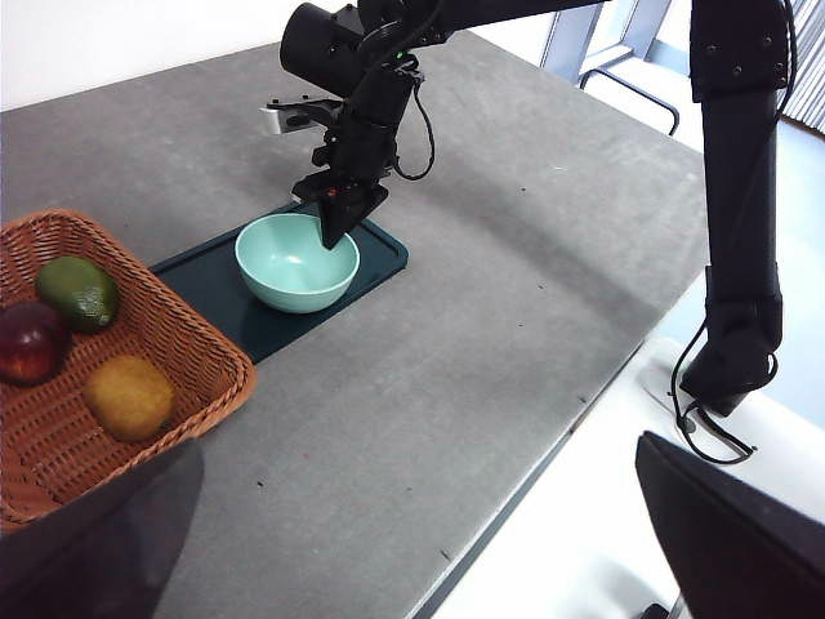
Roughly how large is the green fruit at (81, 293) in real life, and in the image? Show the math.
Actual span ~ 7.3 cm
Edges: (49, 263), (110, 321)
Span in the image = sqrt((110 - 49)**2 + (321 - 263)**2) = 84 px
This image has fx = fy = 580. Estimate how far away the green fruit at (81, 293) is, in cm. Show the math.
Distance = focal length * actual span / span in the image = 580 * 7.3 / 84 = 50.4 cm
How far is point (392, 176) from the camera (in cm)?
80.7
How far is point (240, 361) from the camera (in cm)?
47.5
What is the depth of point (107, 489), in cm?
9.9
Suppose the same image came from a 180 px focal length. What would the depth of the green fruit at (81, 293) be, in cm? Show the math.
Distance = focal length * actual span / span in the image = 180 * 7.3 / 84 = 15.6 cm
